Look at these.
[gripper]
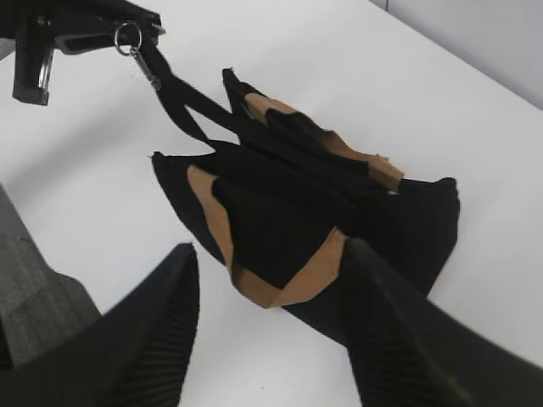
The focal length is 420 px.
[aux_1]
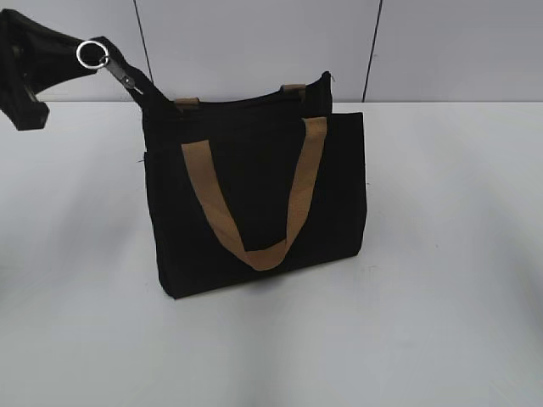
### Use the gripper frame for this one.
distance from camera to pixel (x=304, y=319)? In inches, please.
16.9 inches

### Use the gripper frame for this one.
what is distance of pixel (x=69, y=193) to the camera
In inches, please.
23.9 inches

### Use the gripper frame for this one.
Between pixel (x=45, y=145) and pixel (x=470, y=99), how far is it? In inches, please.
24.1 inches

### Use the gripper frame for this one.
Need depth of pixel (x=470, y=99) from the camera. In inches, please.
19.6 inches

